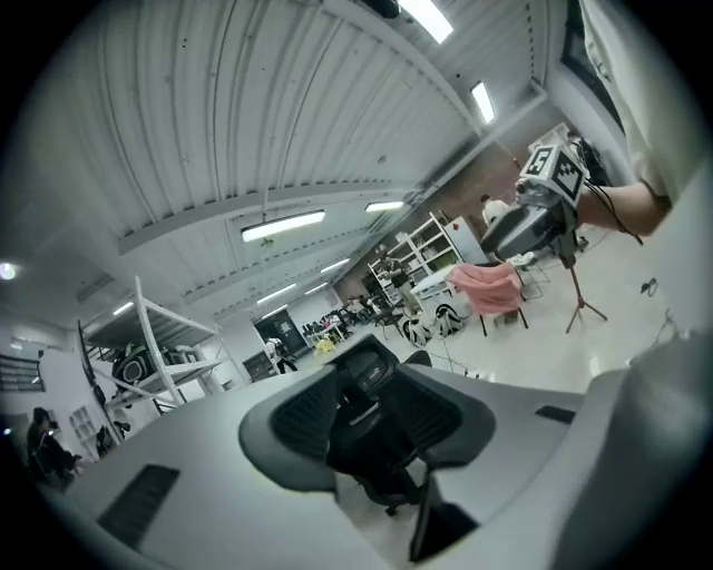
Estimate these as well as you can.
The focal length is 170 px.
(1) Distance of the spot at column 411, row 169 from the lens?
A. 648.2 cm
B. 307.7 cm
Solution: B
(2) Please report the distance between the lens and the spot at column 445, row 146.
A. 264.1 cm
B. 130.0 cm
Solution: A
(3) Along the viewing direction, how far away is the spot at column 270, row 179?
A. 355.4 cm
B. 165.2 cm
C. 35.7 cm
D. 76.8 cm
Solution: B
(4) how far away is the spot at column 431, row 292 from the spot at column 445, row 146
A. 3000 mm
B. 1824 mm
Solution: A
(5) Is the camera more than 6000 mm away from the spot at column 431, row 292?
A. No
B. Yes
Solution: A
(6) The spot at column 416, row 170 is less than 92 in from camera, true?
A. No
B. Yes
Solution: A
